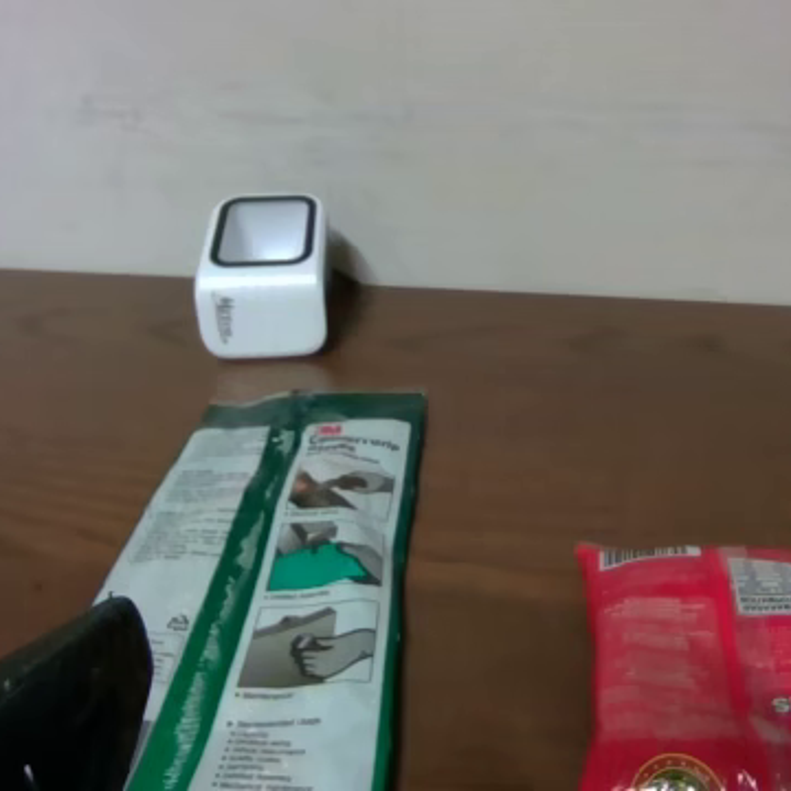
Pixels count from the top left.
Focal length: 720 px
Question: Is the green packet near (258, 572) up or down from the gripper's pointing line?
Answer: down

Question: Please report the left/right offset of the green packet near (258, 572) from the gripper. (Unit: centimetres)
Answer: 10 centimetres left

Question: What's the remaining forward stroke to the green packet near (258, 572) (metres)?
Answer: 0.18 metres

